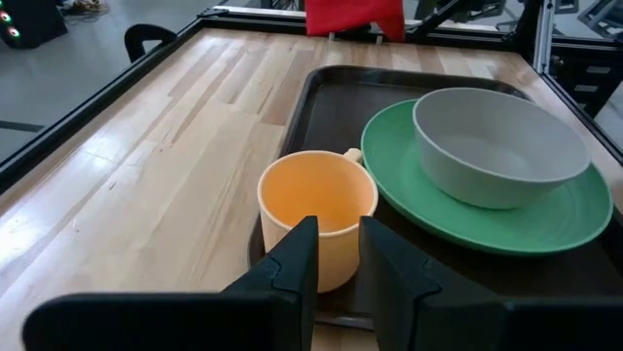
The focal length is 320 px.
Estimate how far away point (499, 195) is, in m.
0.293
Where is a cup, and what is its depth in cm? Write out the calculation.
Position in the image: (316, 183)
Opposite edges: (312, 151), (330, 289)
Span in the image = √((330 - 312)² + (289 - 151)²) = 139 px
True span ≈ 11.0 cm
Depth = focal length × true span / span in the image = 320 × 11.0 / 139 = 25.3 cm
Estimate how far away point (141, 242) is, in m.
0.297
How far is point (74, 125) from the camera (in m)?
0.421
